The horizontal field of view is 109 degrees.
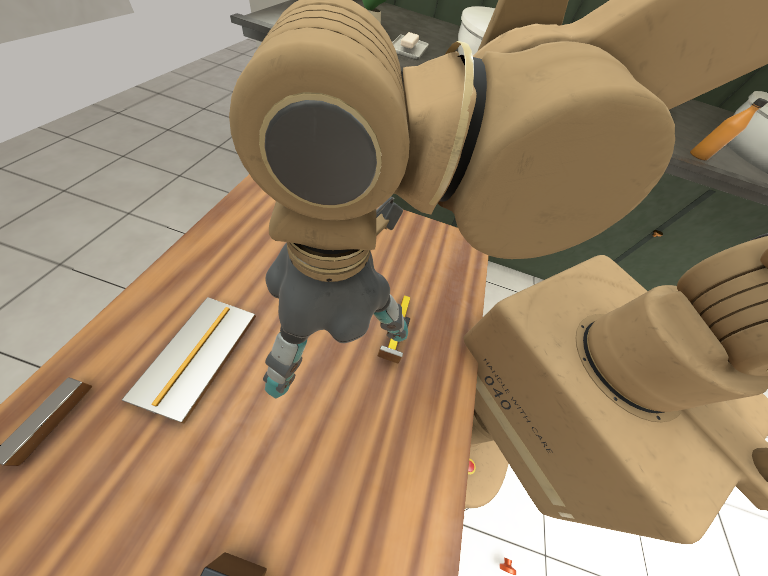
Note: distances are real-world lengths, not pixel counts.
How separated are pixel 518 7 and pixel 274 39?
0.126 metres

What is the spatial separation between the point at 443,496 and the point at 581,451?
0.217 meters

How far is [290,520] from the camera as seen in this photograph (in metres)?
0.379

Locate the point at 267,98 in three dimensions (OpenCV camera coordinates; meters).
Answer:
(-0.039, -0.063, 0.090)

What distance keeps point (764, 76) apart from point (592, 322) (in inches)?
90.08

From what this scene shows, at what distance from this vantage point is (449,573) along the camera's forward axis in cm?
37.6

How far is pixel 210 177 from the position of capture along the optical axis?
6.233 ft

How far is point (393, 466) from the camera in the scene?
435 millimetres

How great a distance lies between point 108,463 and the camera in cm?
38.1

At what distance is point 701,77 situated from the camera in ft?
0.415

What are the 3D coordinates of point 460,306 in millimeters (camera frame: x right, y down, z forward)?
(177, 43, 631)

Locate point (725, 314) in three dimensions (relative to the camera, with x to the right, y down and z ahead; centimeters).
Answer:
(36.3, 2.8, 29.1)

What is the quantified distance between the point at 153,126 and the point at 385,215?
110.58 inches

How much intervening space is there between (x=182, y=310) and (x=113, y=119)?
2636 mm

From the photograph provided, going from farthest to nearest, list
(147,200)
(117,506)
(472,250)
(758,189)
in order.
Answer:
(147,200) > (758,189) > (472,250) > (117,506)

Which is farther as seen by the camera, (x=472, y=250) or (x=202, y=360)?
(x=472, y=250)

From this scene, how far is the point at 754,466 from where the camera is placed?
36.7 cm

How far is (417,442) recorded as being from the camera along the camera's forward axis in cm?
46.0

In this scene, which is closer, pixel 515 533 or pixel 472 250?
pixel 472 250

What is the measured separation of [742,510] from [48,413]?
2463 millimetres

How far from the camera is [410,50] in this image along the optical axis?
3.939 ft

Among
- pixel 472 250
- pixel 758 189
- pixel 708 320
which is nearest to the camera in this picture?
pixel 708 320
